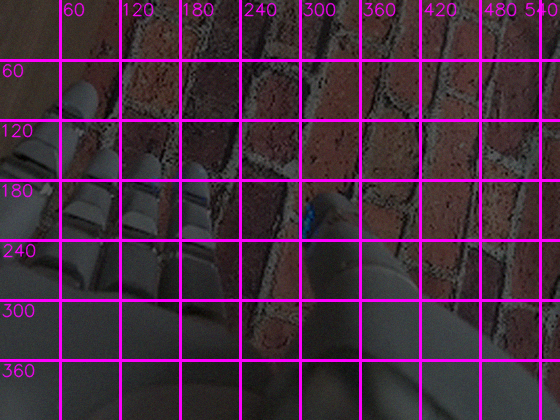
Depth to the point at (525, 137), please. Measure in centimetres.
62.2 centimetres.
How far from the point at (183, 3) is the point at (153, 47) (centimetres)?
5.8 centimetres.
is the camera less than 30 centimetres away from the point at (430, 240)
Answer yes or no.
No.
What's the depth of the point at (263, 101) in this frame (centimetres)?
51.6 centimetres.
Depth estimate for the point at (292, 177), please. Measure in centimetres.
52.5 centimetres.
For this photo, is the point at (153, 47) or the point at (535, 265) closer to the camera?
The point at (153, 47).
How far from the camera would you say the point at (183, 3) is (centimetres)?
49.4 centimetres.
